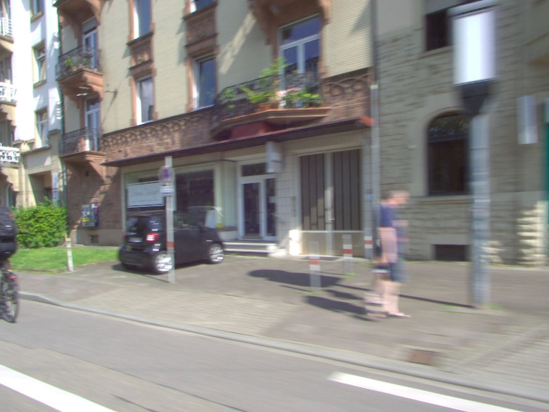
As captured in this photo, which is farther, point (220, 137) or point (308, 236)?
point (220, 137)

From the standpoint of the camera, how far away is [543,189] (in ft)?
29.5

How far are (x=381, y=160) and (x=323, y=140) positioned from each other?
72.4 inches

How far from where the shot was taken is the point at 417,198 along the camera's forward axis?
10394 mm

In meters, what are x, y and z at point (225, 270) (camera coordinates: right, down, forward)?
(-1.25, 1.56, 9.94)

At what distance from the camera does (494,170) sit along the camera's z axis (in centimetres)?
954

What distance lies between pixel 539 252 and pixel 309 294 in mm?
5457

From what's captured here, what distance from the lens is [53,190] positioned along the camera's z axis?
67.0ft

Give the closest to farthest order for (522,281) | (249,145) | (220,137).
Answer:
(522,281), (249,145), (220,137)

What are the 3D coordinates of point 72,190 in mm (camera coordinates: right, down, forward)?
(-10425, -782, 19831)

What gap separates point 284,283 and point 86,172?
48.9 ft

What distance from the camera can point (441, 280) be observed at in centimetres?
788

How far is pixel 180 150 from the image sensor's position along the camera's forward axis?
45.9 feet

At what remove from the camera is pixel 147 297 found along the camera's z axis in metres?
7.54

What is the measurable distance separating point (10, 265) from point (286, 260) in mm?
6853

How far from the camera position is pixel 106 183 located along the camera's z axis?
1818 cm

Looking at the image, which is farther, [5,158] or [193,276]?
[5,158]

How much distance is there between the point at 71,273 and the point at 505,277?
1013 cm

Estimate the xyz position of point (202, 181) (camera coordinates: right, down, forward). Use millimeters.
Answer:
(-3804, -1242, 20707)

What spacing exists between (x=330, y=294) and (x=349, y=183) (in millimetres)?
5290

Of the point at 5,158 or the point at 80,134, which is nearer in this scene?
the point at 80,134

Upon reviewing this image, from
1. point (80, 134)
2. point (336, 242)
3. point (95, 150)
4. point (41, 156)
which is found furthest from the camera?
point (41, 156)

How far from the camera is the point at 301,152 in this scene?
500 inches
